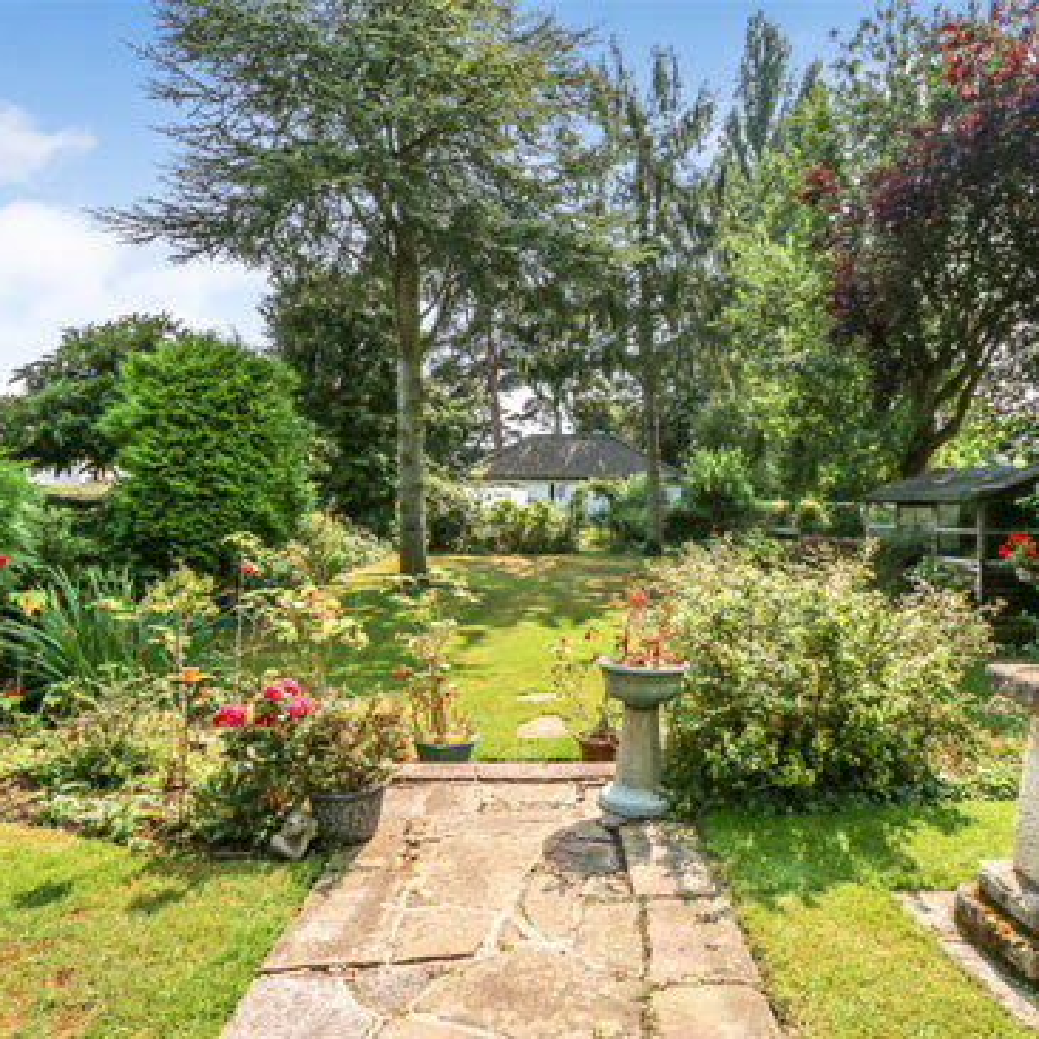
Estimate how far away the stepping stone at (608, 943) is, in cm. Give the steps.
Opposite edges: (608, 903), (608, 972)
Physical size ≈ 26.3 cm
Size in pixels = 972 - 903 = 69 px
Focal length ≈ 700 px
Depth = focal length · physical size / size in pixels = 700 · 26.3 / 69 = 266.8 cm
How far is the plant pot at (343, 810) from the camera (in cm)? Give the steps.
Opposite edges: (311, 810), (382, 810)
Physical size ≈ 34.8 cm
Size in pixels = 382 - 311 = 71 px
Depth = focal length · physical size / size in pixels = 700 · 34.8 / 71 = 343.1 cm
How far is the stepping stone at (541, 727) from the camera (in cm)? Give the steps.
Opposite edges: (516, 731), (567, 728)
Physical size ≈ 40.9 cm
Size in pixels = √((567 - 516)² + (731 - 728)²) = 51 px
Depth = focal length · physical size / size in pixels = 700 · 40.9 / 51 = 561.4 cm
